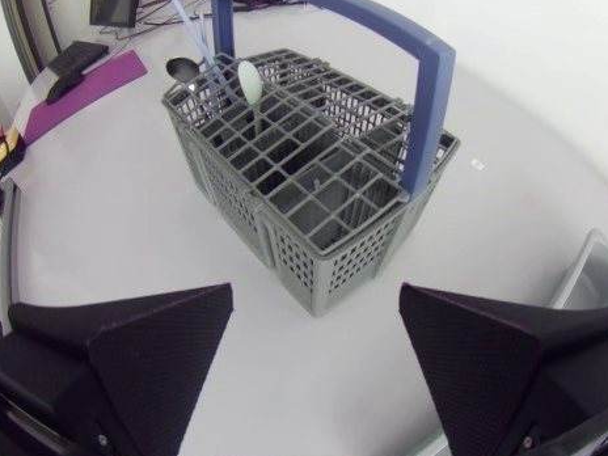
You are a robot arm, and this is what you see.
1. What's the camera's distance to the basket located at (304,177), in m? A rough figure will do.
0.17
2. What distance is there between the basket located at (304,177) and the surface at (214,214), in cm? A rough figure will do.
17
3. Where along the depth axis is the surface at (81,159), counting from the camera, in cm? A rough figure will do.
37
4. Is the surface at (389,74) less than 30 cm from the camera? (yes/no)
No.
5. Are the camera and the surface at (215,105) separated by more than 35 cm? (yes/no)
No.
